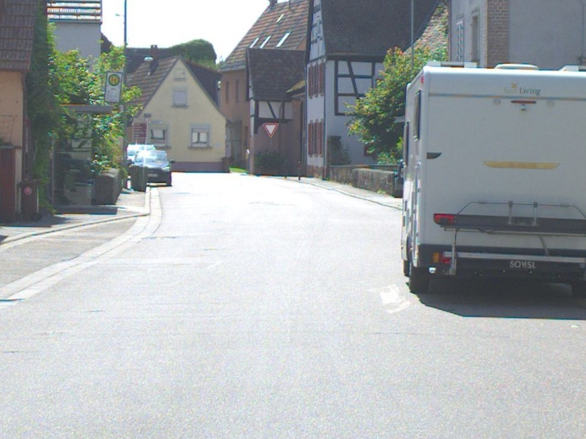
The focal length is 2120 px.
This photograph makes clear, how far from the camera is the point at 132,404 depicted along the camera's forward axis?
1363cm

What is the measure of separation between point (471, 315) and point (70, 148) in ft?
112

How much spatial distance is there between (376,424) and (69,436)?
1860 millimetres

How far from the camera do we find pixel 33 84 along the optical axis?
159 feet

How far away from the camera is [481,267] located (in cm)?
2375

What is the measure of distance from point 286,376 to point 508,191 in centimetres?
881

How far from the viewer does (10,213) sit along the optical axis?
41936 mm

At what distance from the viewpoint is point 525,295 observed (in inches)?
1003

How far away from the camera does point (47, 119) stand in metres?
49.2

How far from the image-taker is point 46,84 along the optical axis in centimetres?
4850

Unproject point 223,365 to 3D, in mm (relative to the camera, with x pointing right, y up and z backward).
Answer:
(-539, -1120, -16322)

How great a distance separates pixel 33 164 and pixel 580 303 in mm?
24961

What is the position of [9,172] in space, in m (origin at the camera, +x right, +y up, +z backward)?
(-5.82, 0.95, -43.41)

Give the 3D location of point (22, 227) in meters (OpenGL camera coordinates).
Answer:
(-5.58, -0.15, -43.61)

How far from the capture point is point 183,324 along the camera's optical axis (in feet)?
67.3

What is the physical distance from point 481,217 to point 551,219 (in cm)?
77

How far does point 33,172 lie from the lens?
4761cm

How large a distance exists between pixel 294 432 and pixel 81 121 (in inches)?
1563
